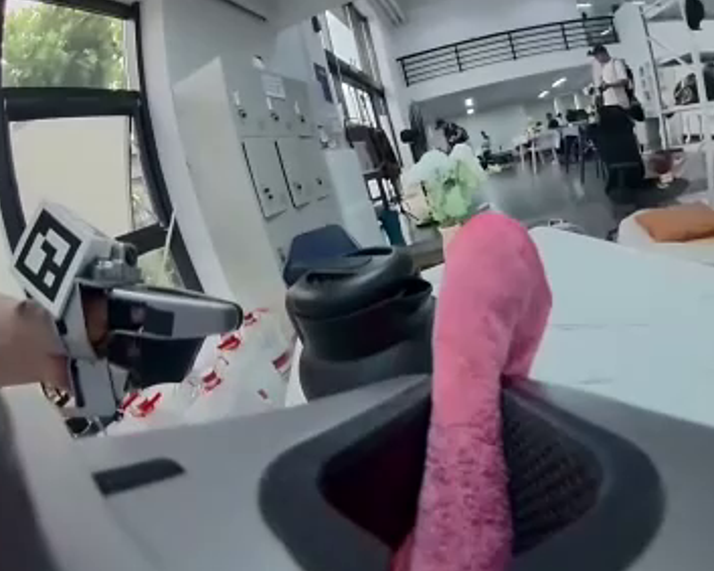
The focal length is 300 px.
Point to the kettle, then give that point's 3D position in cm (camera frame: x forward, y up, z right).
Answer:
(361, 306), at (20.2, -1.4, 0.2)

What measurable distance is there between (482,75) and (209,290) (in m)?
4.39

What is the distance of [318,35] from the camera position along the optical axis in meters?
3.17

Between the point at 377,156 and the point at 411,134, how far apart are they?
761 mm

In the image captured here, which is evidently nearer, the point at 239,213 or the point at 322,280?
the point at 322,280

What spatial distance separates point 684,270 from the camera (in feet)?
1.04

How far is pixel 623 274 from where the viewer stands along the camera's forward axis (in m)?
0.40

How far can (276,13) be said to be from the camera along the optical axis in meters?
2.30

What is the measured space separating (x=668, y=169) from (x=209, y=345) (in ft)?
10.41

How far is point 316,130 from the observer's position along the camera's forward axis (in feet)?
7.24

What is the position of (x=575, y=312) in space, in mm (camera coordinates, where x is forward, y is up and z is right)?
(388, -56, 323)

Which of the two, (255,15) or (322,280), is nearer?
(322,280)

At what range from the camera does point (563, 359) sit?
0.33 metres

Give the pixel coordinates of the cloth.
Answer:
(464, 399)

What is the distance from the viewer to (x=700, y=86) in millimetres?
857

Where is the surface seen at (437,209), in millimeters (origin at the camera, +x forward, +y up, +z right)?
(592, 153, 159)

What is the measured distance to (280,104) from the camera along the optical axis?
72.61 inches

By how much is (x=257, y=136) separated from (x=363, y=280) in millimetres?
1773

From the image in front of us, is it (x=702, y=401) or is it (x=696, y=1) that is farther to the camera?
(x=696, y=1)
